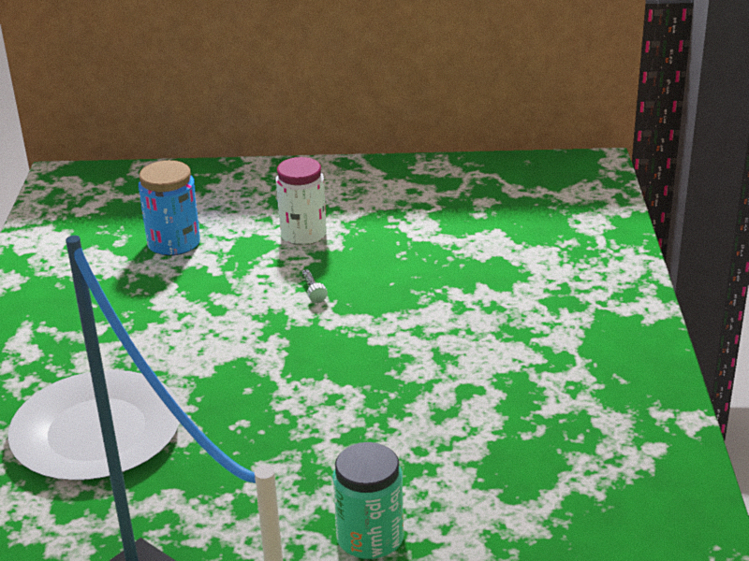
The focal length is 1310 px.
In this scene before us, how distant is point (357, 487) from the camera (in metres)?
1.44

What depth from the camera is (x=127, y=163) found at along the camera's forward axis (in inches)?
91.74

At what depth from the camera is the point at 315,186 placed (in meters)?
2.02

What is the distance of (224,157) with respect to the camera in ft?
7.67

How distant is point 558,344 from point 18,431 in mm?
741

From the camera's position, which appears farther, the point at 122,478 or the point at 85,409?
the point at 85,409

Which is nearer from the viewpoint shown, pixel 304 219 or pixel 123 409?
pixel 123 409

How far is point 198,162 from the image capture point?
232.5 cm

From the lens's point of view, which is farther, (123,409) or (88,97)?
(88,97)

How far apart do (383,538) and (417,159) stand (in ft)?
3.19

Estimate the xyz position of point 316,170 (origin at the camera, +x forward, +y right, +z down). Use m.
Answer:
(2.024, -0.089, -0.170)

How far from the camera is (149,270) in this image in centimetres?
203.0

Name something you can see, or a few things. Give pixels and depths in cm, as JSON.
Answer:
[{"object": "jar", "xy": [168, 208], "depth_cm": 201.1}]

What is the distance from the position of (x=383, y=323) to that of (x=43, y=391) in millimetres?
484

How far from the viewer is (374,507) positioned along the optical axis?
1450 mm

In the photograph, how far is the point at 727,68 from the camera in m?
2.33

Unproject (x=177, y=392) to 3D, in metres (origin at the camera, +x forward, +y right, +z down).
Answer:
(1.772, -0.267, 0.151)

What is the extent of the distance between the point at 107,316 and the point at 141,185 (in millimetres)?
795
